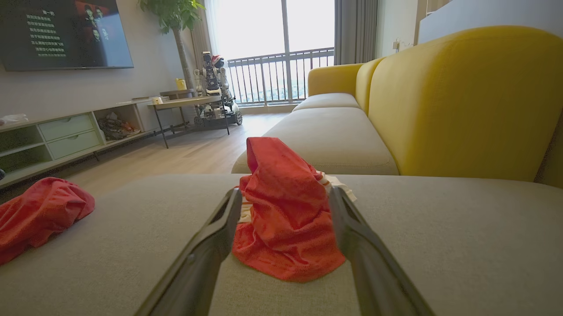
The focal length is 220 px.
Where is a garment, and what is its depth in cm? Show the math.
Location: (286, 219)
Opposite edges: (286, 280), (299, 156)
Span in pixels = sqrt((299 - 286)^2 + (280 - 156)^2) = 125 px
Actual span ≈ 15.0 cm
Distance from the camera = focal length * actual span / span in pixels = 220 * 15.0 / 125 = 26.4 cm
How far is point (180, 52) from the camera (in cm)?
309.7
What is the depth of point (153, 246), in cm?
33.5
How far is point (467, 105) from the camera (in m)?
0.467
